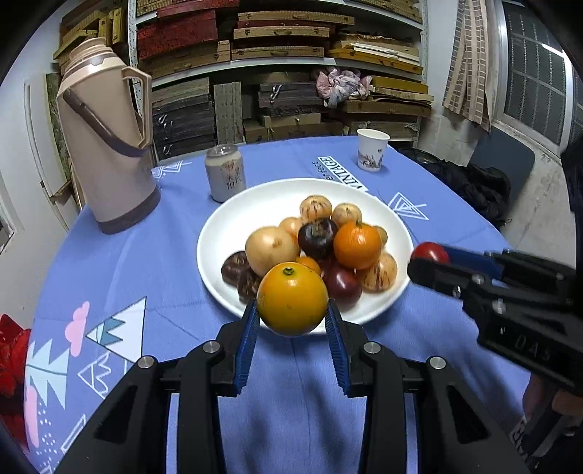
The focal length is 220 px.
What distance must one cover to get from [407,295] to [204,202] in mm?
352

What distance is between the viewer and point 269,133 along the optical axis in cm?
121.4

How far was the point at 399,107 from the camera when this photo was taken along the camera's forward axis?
114.3cm

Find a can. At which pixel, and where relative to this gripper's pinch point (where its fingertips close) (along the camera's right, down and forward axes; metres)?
[225, 172], offset (-0.107, -0.155, 0.201)

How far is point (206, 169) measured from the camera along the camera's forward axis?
13.15 inches

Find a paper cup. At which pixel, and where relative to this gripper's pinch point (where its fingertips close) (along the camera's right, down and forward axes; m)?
(372,148), offset (0.169, -0.243, 0.286)

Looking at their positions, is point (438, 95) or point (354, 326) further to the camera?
point (438, 95)

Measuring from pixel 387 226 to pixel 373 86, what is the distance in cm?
129.4

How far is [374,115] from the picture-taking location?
1193mm

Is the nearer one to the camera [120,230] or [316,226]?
[316,226]

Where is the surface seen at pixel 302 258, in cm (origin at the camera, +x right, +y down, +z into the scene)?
(0.9, 1.0, 21.4)

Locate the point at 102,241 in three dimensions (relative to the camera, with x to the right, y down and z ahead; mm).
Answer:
(-359, -12, 311)

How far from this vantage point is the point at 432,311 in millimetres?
212

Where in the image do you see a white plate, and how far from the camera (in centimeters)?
[219, 233], 27.9 centimeters

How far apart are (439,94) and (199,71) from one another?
1.584 meters

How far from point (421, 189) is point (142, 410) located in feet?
1.663

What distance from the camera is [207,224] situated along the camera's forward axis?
0.269 metres

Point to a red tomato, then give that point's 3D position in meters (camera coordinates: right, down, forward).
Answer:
(430, 252), at (0.086, 0.002, 0.122)

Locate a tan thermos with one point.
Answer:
[106,139]

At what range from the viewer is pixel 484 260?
0.355 ft

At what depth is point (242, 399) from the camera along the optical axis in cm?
15.8

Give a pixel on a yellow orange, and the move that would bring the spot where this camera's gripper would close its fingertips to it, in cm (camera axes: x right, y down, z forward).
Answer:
(292, 298), offset (0.0, -1.2, -3.2)

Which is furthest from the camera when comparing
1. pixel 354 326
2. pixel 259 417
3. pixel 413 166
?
pixel 413 166
